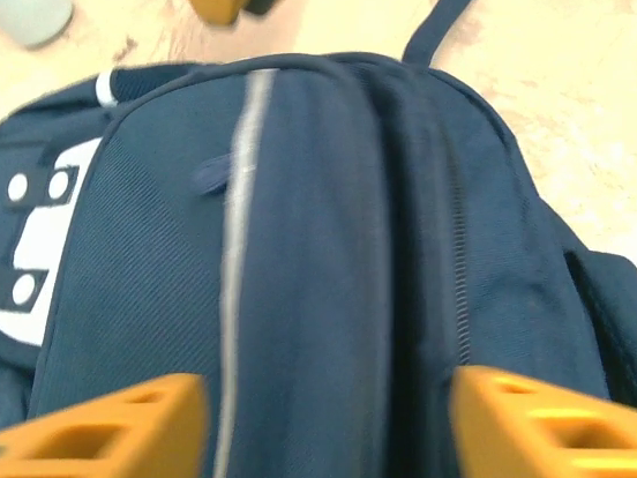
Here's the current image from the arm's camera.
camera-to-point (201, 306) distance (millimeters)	149
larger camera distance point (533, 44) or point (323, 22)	point (323, 22)
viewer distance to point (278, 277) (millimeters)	137
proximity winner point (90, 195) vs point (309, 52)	point (90, 195)
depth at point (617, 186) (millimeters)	247
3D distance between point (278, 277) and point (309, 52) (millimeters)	265
